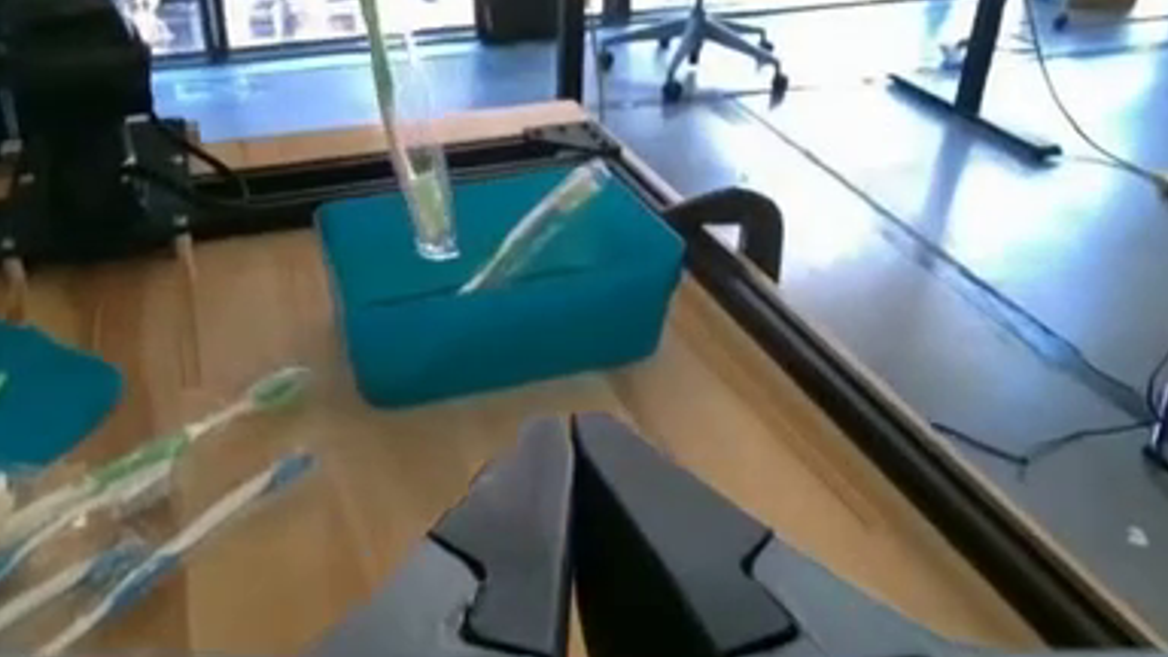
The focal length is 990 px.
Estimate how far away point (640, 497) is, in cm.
8.1
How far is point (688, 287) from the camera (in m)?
0.623
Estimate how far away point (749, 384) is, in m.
0.533
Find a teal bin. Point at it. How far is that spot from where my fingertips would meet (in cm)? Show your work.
Where the fingertips would meet: pixel (585, 445), depth: about 10.9 cm
Teal bin: pixel (573, 320), depth: about 51.7 cm
Ahead = object depth - fingertip depth = 51.7 - 10.9 = 40.8 cm
Right of the fingertips: about 3.3 cm
Down from the fingertips: about 0.4 cm
Total distance = sqrt(ahead^2 + right^2 + down^2) = sqrt(40.8^2 + 3.3^2 + 0.4^2) = 40.9 cm
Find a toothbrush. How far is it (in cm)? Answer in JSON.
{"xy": [263, 488], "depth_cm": 44.8}
